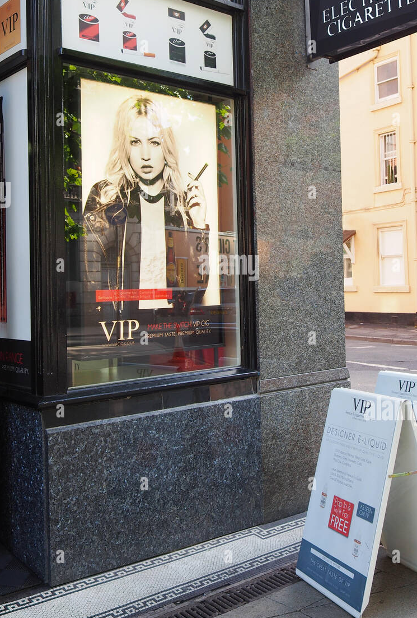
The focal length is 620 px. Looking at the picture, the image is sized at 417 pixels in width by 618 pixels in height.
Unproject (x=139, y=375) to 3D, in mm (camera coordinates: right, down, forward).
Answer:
(-473, 457, 4290)

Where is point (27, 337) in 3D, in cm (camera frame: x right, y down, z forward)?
(-114, 18, 394)

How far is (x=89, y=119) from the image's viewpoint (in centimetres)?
414

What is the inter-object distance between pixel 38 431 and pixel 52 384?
11.2 inches

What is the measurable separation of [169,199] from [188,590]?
2633 millimetres

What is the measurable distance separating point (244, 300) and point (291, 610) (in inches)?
86.7

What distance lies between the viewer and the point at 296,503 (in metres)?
4.88

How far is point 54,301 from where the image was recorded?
12.5ft

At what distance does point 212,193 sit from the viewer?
4.79 meters

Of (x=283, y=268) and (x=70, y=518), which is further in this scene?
(x=283, y=268)

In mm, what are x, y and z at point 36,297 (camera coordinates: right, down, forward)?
(-1044, -69, 3797)

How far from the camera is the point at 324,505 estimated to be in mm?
3703

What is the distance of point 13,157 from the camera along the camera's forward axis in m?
4.05

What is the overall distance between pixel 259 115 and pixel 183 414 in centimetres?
235

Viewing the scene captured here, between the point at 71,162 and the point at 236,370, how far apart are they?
6.29 ft

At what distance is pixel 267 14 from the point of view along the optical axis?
4785mm

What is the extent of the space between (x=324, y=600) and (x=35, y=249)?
2.63 meters

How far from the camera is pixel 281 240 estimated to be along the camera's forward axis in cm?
489

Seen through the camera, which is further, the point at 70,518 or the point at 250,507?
the point at 250,507

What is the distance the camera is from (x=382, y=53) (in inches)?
868
